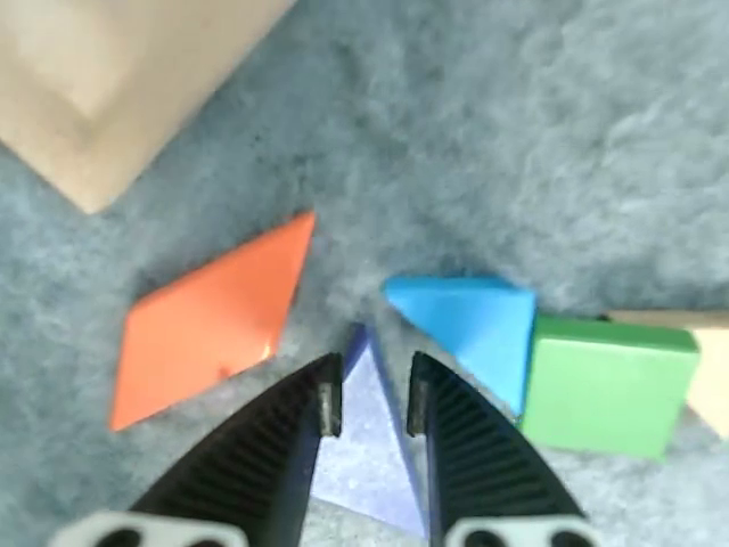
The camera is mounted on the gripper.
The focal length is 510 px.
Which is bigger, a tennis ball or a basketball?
A basketball is bigger than a tennis ball.
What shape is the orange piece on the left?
The orange piece is a parallelogram.
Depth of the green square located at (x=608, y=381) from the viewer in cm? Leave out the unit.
11.8
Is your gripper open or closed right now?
It is open.
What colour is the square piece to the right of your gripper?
It is green.
